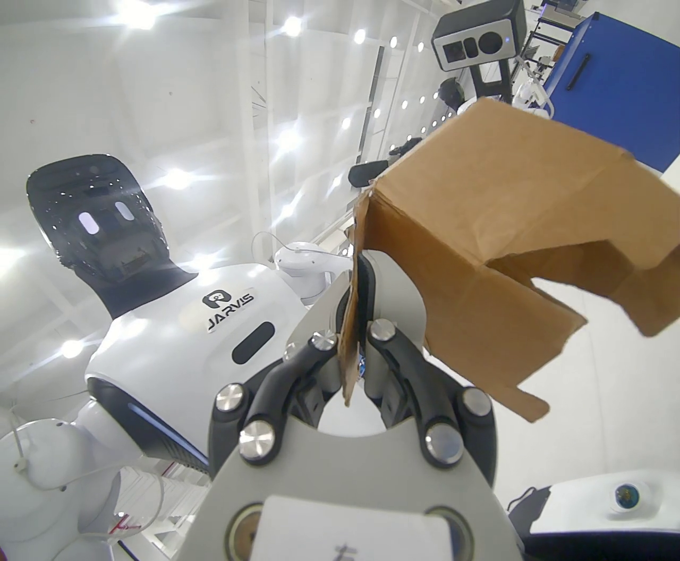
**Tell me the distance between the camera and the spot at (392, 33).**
4664mm

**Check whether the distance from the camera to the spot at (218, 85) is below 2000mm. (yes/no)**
No

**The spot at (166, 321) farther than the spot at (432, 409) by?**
252mm

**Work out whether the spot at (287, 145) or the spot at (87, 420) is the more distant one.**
The spot at (287, 145)

